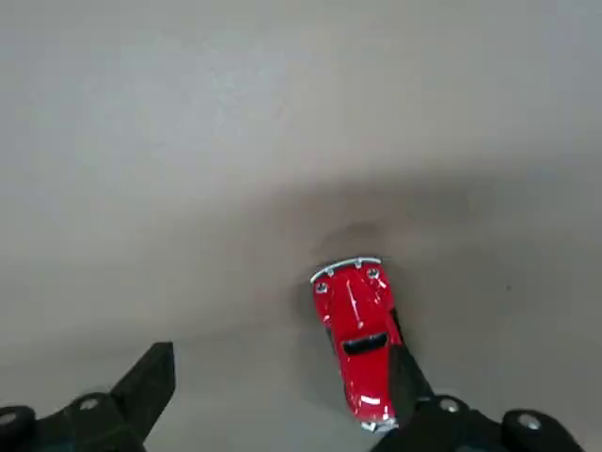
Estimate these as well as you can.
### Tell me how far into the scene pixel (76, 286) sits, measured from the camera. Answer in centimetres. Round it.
24

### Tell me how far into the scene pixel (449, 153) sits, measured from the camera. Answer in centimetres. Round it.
21

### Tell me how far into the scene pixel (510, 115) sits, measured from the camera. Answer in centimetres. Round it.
20

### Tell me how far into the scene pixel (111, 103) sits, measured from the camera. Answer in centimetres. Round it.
21

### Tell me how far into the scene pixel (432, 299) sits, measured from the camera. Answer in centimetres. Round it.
23

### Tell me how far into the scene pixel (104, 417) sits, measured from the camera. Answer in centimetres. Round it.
9

